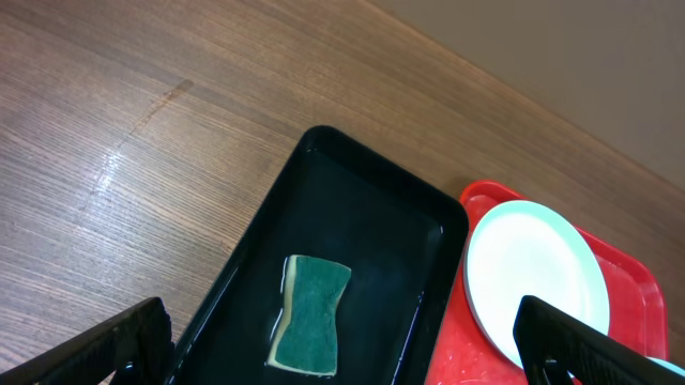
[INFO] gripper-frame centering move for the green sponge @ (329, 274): 0.01 m left / 0.12 m down.
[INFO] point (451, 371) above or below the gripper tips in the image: Below.
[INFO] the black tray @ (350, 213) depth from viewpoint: 0.35 m.
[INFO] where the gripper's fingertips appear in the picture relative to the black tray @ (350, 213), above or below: Below.
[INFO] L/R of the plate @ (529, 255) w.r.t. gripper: Right.
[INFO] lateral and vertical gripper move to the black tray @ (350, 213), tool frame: 0.01 m right / 0.10 m down.
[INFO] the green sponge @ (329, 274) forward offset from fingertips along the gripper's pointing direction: 0.16 m.
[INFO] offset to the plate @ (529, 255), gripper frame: 0.22 m right / 0.17 m down / 0.26 m forward.
